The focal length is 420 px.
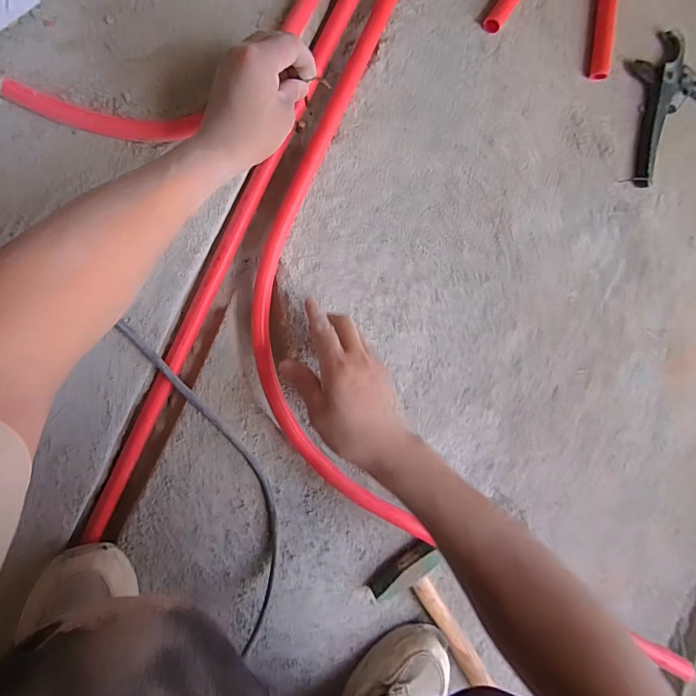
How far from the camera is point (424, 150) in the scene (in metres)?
0.479

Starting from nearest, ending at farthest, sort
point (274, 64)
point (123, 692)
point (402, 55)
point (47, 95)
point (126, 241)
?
point (123, 692) → point (126, 241) → point (274, 64) → point (47, 95) → point (402, 55)

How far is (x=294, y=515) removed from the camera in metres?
0.519

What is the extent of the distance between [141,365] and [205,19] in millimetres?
367

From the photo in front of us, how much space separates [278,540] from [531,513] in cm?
33.5

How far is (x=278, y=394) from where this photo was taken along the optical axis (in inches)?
18.80

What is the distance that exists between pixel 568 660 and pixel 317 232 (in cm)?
40.6

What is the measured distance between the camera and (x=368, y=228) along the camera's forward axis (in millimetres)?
477

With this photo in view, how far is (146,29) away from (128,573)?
22.18 inches

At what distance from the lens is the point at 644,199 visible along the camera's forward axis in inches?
22.51

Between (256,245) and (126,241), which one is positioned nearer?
(126,241)

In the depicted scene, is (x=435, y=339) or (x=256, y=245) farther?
(x=435, y=339)

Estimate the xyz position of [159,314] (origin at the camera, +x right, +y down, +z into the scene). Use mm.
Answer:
(-204, -38, 430)

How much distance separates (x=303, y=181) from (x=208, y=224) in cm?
11.4

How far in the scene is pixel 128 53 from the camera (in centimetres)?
36.3

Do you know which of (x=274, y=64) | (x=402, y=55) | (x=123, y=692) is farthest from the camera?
(x=402, y=55)

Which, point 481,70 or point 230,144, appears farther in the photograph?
point 481,70

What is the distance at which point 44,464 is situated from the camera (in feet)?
1.382

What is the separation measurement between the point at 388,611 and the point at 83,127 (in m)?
0.659

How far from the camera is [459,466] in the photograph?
57.1cm

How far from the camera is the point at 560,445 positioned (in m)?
0.616

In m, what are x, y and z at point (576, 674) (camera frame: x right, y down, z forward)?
(0.150, 0.215, 0.337)

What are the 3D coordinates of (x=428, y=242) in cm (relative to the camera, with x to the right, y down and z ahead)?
(9.2, -13.0, 50.2)
